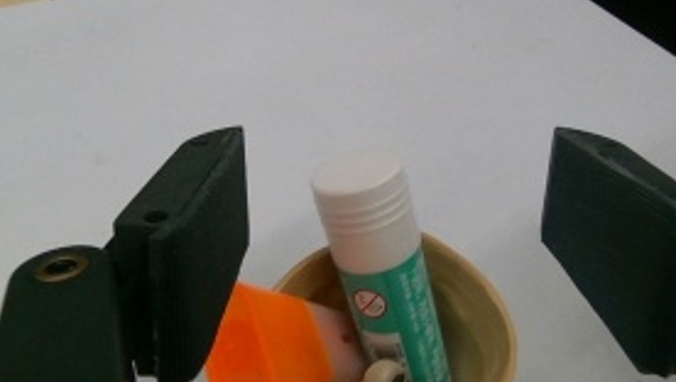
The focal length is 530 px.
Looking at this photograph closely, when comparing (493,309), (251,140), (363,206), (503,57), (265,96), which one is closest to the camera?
(363,206)

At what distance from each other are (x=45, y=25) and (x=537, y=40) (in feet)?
1.121

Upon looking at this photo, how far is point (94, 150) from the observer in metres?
0.272

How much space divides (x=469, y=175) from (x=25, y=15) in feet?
0.934

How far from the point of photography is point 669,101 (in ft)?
1.240

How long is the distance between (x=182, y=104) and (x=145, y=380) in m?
0.153

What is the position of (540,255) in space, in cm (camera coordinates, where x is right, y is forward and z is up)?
(10.5, 27.3, -3.3)

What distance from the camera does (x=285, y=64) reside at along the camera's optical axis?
0.336m

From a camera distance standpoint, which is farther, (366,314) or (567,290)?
(567,290)

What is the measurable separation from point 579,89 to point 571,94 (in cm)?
1.1

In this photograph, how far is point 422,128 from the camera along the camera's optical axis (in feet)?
1.046

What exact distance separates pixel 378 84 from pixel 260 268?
15.1 cm

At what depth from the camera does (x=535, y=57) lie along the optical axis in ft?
1.266

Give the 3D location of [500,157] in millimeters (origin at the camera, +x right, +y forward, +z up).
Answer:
(97, 313, 20)

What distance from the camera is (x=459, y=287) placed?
17.2 centimetres

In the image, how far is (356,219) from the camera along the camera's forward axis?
0.137 metres

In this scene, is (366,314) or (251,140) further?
(251,140)

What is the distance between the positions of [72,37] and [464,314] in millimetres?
282

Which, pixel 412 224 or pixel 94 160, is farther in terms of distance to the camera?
pixel 94 160

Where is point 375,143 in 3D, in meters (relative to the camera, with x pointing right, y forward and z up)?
(0.022, 0.305, 0.028)

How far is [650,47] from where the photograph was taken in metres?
0.423

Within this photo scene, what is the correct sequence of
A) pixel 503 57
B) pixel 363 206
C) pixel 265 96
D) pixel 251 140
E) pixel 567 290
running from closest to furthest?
pixel 363 206 < pixel 567 290 < pixel 251 140 < pixel 265 96 < pixel 503 57

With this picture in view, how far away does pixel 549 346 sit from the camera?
24.1 cm
